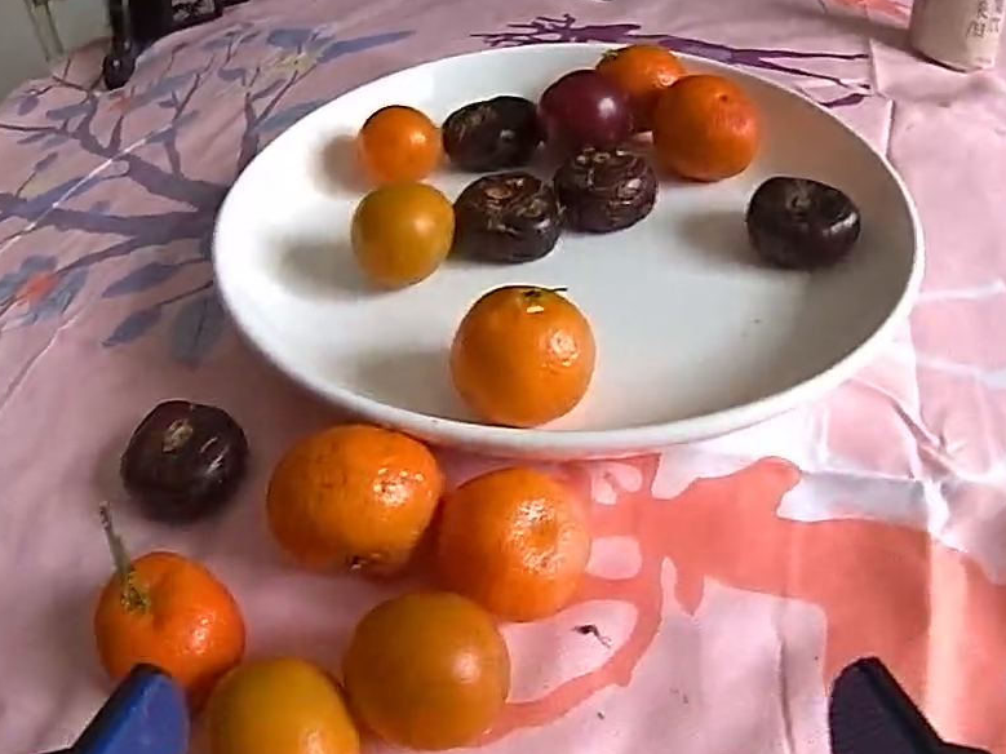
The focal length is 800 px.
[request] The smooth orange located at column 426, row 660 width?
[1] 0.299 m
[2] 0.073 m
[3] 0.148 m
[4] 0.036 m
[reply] [4] 0.036 m
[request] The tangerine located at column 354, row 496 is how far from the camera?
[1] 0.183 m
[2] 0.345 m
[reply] [1] 0.183 m
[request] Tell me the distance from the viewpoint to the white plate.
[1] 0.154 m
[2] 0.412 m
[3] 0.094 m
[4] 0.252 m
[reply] [4] 0.252 m
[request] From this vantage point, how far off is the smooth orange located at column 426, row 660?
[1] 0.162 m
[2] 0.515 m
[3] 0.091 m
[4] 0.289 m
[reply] [1] 0.162 m
